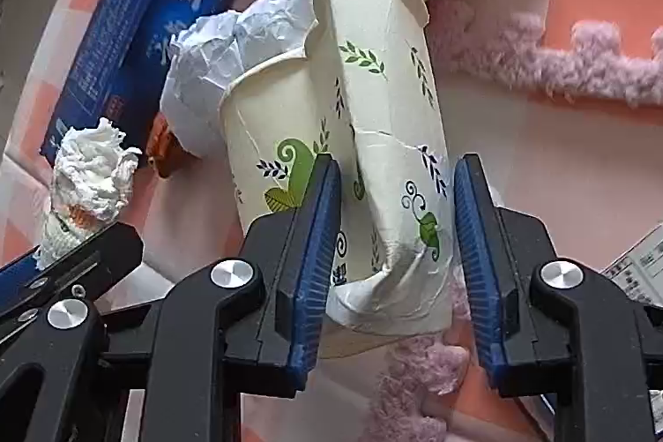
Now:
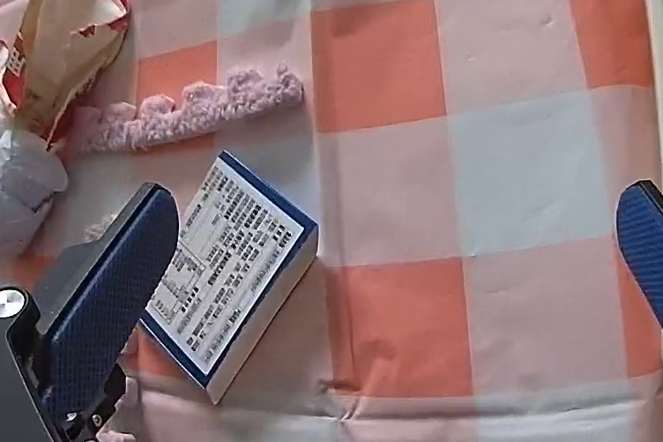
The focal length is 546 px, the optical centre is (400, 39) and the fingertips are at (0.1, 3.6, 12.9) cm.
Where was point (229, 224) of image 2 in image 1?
out of view
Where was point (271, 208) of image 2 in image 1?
out of view
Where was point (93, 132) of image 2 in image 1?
[469, 46]
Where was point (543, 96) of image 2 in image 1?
out of view
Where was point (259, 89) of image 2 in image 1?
out of view
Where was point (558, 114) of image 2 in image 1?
out of view
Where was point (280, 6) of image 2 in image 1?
out of view
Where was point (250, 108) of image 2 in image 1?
out of view
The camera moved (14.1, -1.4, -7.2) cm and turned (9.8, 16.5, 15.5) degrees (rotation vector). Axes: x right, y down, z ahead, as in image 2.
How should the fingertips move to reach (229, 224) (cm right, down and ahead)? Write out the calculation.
Same point in image 1: out of view, so can't triangulate
Estimated depth ~ 20.5 cm
Right of the camera ~ -6.9 cm
Down from the camera ~ 7.5 cm
From the fingertips = (right, down, depth) - fingertips = (-6.9, 7.5, 20.5) - (0.1, 3.6, 12.9) = (-7.0, 3.9, 7.6) cm
Would closing now pinch that exact spot? no
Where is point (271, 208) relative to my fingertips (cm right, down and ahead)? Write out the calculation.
Same point in image 1: out of view, so can't triangulate
Estimated depth ~ 20.2 cm
Right of the camera ~ -5.0 cm
Down from the camera ~ 6.6 cm
From the fingertips = (right, down, depth) - fingertips = (-5.0, 6.6, 20.2) - (0.1, 3.6, 12.9) = (-5.1, 3.0, 7.3) cm
Would closing now pinch that exact spot? no
